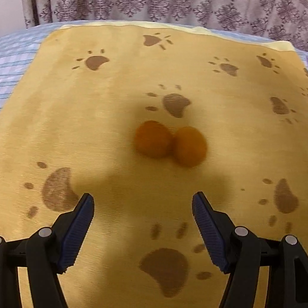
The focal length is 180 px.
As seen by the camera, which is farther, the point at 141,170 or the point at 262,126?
the point at 262,126

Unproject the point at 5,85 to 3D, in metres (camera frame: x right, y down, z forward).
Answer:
(-0.265, -0.122, 0.232)

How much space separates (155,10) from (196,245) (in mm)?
725

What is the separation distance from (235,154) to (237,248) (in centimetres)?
14.9

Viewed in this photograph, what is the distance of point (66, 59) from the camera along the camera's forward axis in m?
0.261

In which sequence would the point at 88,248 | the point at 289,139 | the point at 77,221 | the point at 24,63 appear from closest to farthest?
1. the point at 77,221
2. the point at 88,248
3. the point at 289,139
4. the point at 24,63

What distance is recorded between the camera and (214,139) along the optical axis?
0.677 feet

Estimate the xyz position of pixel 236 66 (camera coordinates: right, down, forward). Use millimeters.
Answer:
(165, -168, 302)

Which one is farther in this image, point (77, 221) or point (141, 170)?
point (141, 170)

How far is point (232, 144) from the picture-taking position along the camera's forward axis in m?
0.206

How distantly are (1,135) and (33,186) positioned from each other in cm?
9.5

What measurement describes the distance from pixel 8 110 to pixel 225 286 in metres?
0.338

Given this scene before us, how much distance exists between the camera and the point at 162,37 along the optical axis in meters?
0.318

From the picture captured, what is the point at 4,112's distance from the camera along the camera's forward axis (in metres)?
0.194

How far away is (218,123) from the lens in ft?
0.724

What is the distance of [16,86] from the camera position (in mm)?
227

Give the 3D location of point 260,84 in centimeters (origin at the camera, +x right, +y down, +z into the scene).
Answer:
(20.0, -12.6, 28.0)

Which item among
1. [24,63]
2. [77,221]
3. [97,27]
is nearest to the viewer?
[77,221]

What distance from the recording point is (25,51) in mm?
277

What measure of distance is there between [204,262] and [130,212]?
3.21 inches

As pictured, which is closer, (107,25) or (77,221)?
(77,221)

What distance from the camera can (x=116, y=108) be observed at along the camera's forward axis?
21.3 centimetres

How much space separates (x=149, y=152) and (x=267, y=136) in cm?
16.8
